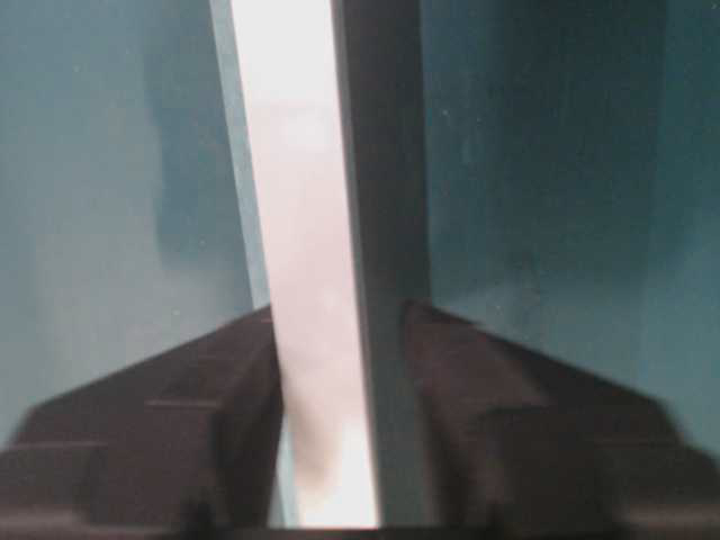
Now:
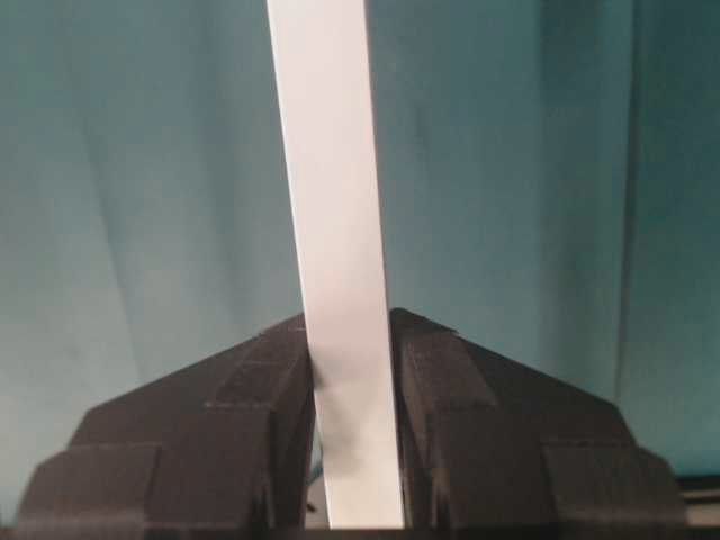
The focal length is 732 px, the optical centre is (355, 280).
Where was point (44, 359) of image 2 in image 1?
out of view
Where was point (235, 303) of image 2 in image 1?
out of view
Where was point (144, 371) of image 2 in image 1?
out of view
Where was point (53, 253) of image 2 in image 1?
out of view
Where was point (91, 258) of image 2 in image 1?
out of view
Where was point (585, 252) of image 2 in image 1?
out of view
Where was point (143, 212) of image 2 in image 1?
out of view
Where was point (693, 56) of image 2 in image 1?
out of view
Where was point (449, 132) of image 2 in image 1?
[597, 298]
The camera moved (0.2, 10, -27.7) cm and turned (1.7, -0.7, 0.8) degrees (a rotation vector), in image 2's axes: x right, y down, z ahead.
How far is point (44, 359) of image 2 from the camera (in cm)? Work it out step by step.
Match in image 1: out of view, so can't triangulate
Estimated depth: about 51.0 cm
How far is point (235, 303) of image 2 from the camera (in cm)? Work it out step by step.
Match in image 1: out of view, so can't triangulate
Estimated depth: about 49.2 cm
